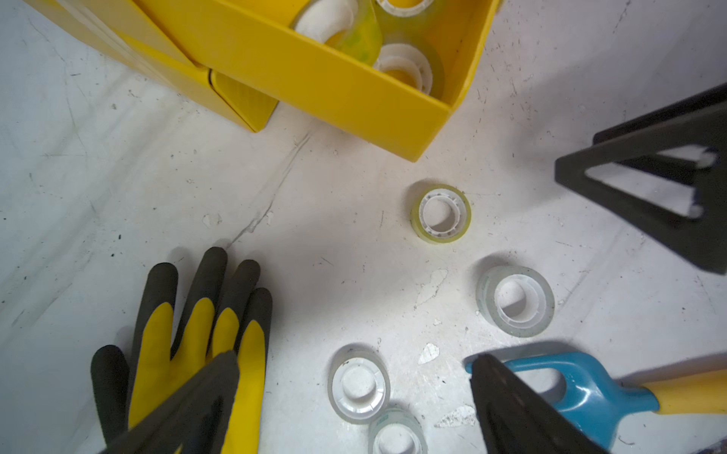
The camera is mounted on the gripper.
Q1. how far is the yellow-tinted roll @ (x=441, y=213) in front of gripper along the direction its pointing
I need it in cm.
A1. 12.6cm

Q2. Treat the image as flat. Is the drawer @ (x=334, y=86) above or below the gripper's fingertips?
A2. above

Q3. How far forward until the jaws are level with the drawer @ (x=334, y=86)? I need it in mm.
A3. 54mm

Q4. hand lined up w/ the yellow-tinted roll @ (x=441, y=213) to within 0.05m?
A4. nope

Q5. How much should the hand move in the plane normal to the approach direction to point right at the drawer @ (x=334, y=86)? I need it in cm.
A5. left by 0.9cm and up by 8.8cm

